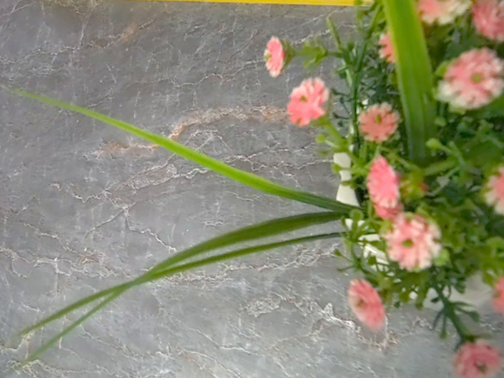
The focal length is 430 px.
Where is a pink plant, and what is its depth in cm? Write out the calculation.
Position in the image: (473, 84)
Edge pixels: (449, 64), (498, 95)
Size in the image = √((498 - 449)² + (95 - 64)²) = 58 px
Actual size ≈ 1.1 cm
Depth = focal length · actual size / size in the image = 430 · 1.1 / 58 = 8.2 cm
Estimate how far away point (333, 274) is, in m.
0.241
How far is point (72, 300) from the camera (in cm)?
33.7
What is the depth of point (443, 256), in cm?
8.7
